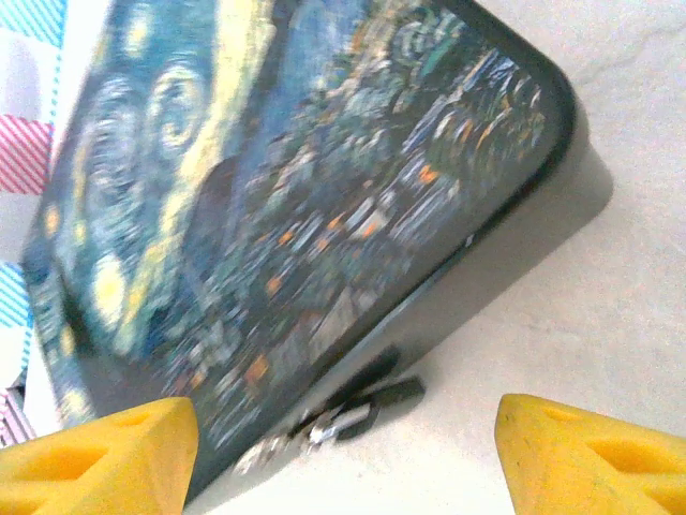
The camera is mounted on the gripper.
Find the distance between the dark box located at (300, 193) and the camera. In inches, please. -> 4.1 in.
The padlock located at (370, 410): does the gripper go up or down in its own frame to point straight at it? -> Down.
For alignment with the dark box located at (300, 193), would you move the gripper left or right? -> Left.
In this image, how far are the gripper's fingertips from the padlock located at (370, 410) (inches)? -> 2.4 in.
